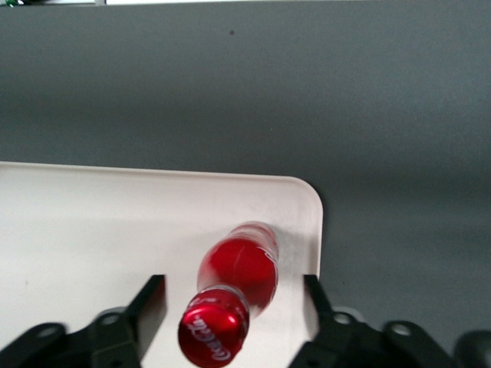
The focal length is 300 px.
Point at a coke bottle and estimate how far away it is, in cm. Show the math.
Position in the image: (238, 276)
Endpoints: (198, 277), (262, 310)
Span in the image = √((262 − 198)² + (310 − 277)²) = 72 px
Physical span ≈ 4.2 cm
Distance = focal length × physical span ÷ span in the image = 300 × 4.2 ÷ 72 = 17.5 cm
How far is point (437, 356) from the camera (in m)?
0.082
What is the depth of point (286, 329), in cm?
29.6
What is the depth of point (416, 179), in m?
0.294
